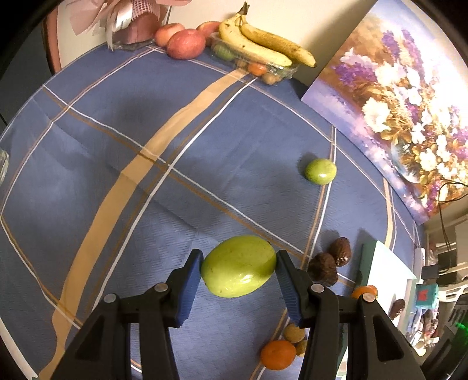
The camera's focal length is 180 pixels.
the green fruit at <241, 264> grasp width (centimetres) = 4.8
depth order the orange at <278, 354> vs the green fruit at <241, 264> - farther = orange
